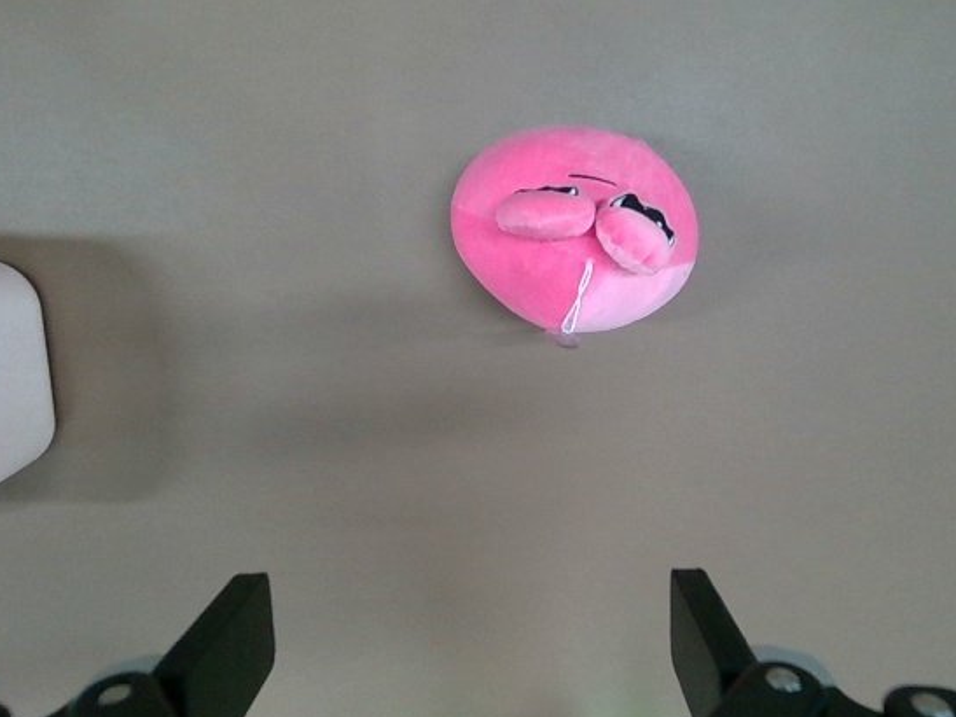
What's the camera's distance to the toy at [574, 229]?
Around 41.7cm.
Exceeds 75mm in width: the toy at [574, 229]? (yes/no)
Yes.
